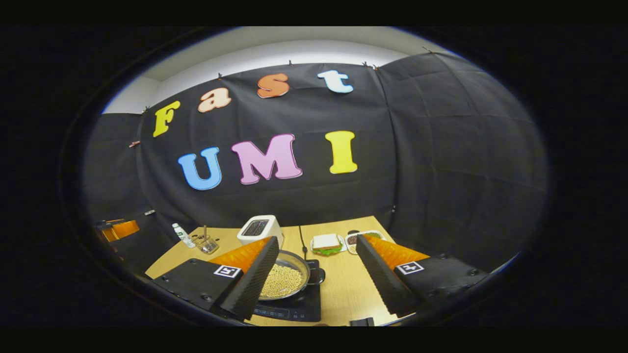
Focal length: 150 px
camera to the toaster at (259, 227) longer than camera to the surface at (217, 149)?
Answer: Nope
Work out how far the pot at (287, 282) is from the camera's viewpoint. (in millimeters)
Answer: 340 millimeters
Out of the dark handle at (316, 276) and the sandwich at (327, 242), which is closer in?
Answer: The dark handle
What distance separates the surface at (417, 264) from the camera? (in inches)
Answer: 2.5 inches
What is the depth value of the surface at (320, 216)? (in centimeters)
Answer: 87.9 centimeters
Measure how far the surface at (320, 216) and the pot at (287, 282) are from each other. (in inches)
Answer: 22.2 inches
